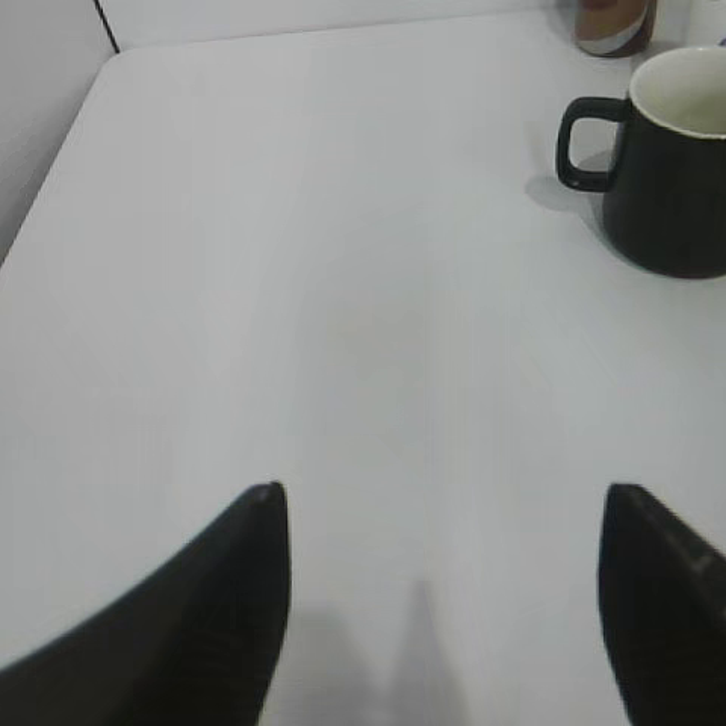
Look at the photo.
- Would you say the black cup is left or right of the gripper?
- right
